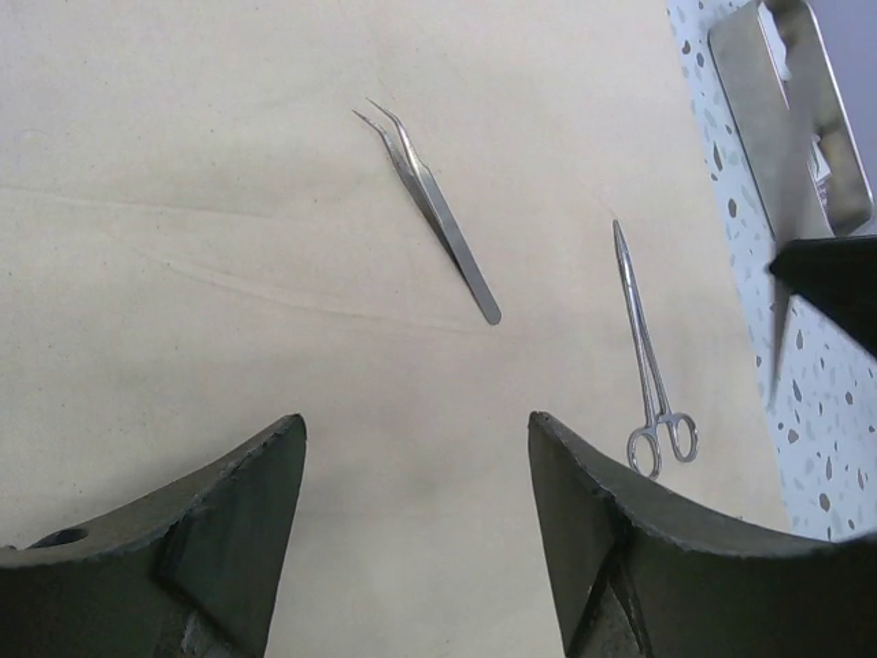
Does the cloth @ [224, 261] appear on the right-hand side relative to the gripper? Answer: No.
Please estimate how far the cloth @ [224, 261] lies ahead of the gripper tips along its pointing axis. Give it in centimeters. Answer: The cloth @ [224, 261] is 6.8 cm ahead.
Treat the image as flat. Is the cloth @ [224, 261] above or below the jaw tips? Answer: The cloth @ [224, 261] appears above the jaw tips in the image.
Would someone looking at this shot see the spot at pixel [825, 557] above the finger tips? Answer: No.
